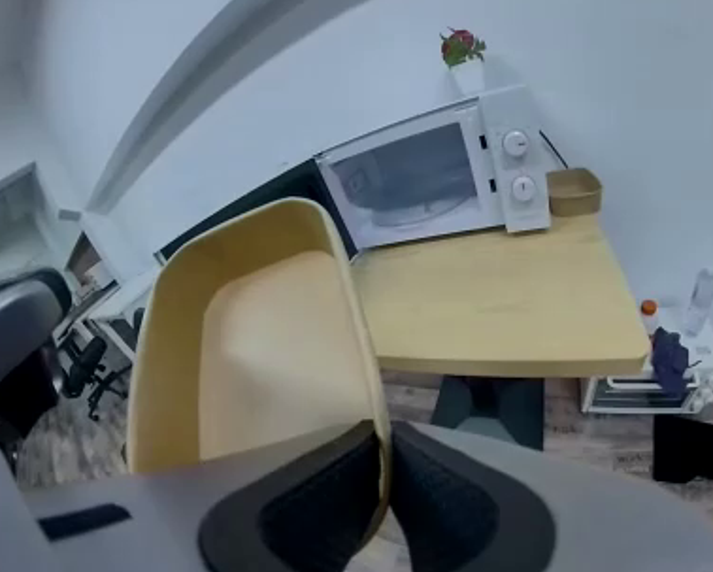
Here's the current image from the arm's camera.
**Is the point at column 300, row 100 or the point at column 234, row 174 the nearer one? Reply in plain English.**
Of the point at column 300, row 100 and the point at column 234, row 174, the lower depth value goes to the point at column 300, row 100.

**Quick one: depth of the point at column 425, row 471? A rough figure will do. Reply in plain English.**
The distance from the camera to the point at column 425, row 471 is 8 cm.

**How far off is the point at column 406, row 59 from whoever took this picture? A rough figure will do. Reply in plain English.**
Relative to the camera, the point at column 406, row 59 sits at a depth of 63 cm.

**For this image, determine the depth of the point at column 415, row 267. A rough figure will do. Reply in plain English.**
Along the camera's viewing axis, the point at column 415, row 267 is 55 cm out.

